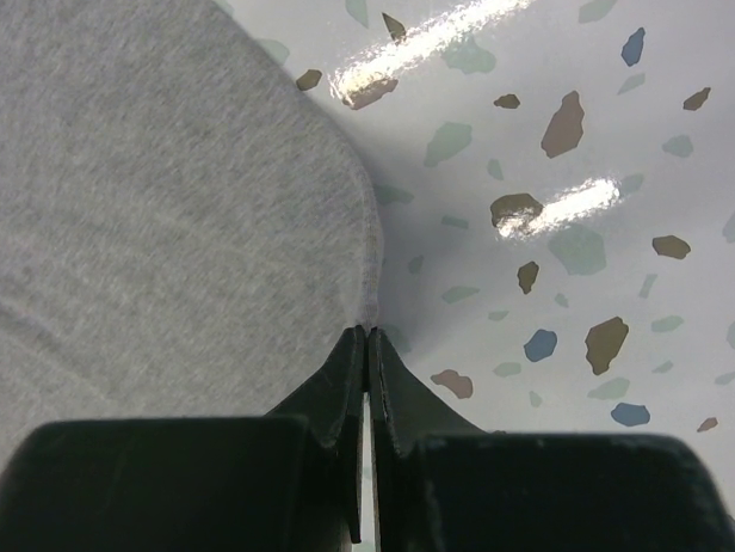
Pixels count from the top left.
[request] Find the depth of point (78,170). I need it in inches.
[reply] 7.9 in
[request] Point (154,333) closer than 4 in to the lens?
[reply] no
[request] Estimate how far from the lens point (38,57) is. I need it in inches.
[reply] 7.4 in
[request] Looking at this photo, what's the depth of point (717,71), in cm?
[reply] 15.4 cm
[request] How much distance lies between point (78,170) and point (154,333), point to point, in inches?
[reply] 3.1 in
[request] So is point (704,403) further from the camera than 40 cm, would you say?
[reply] no
